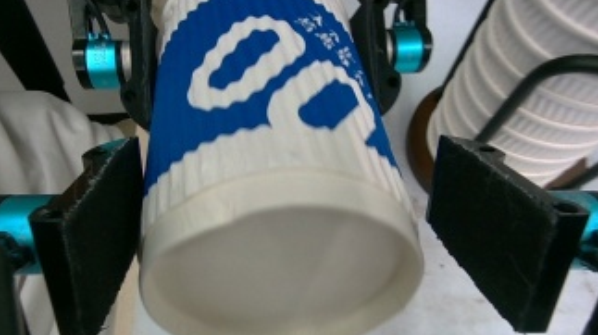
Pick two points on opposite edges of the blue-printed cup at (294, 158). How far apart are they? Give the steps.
Physical size ≈ 5.8 cm
Edge pixels: (149, 158), (393, 158)
Size in pixels = 393 - 149 = 244 px
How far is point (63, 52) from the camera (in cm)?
116.8
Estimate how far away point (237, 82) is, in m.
0.097
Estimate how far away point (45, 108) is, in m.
0.369
